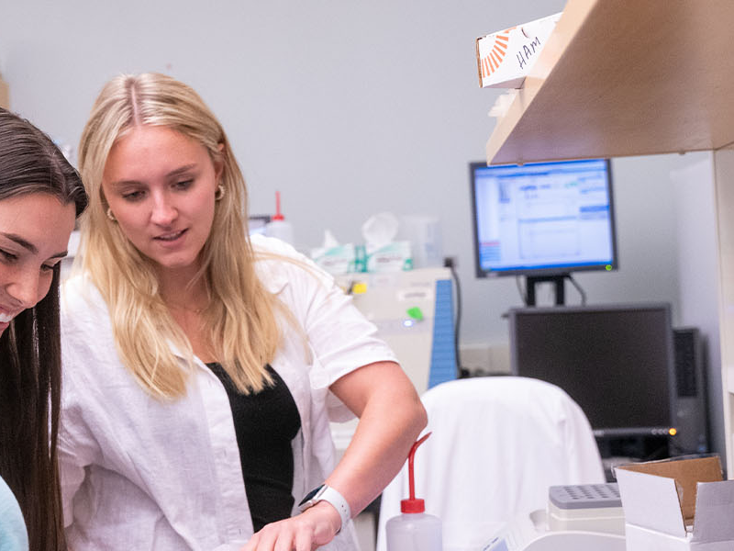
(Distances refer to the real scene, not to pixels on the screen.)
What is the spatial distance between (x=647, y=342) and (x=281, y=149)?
1548 mm

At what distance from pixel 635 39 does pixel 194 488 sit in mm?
896

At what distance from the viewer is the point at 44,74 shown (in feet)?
12.3

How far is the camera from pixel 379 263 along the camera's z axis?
317cm

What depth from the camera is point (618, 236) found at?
12.0ft

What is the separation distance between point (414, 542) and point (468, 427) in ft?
2.70

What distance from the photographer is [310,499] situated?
4.08 ft

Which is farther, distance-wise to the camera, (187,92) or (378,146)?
(378,146)

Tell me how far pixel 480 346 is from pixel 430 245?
1.59ft

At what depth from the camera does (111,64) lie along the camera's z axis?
375cm

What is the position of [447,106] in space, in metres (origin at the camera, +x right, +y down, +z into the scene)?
(0.31, -0.65, 3.71)

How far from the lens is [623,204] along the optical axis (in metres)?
3.66

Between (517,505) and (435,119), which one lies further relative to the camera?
(435,119)

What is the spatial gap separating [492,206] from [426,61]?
2.47 feet

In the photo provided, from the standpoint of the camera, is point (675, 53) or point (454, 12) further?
point (454, 12)

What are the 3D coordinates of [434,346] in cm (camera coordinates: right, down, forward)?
(21, 22, 300)

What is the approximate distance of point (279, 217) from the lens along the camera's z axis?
10.8 feet

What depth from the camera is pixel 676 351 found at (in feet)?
10.7

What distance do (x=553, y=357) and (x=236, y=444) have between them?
2014 millimetres

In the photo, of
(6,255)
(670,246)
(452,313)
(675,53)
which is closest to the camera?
(675,53)

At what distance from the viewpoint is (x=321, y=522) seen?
119 centimetres

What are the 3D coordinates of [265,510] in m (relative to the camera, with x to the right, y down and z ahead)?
(-0.14, 0.33, 1.34)

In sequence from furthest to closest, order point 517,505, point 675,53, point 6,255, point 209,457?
1. point 517,505
2. point 209,457
3. point 6,255
4. point 675,53
